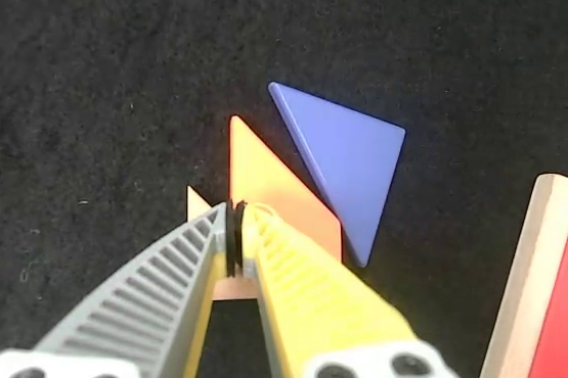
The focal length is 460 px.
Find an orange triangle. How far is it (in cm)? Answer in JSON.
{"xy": [261, 179], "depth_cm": 14.7}
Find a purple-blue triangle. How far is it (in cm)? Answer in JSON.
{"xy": [350, 148], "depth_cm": 15.1}
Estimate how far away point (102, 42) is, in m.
0.153
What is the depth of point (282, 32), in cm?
16.1
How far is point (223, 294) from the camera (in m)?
0.142
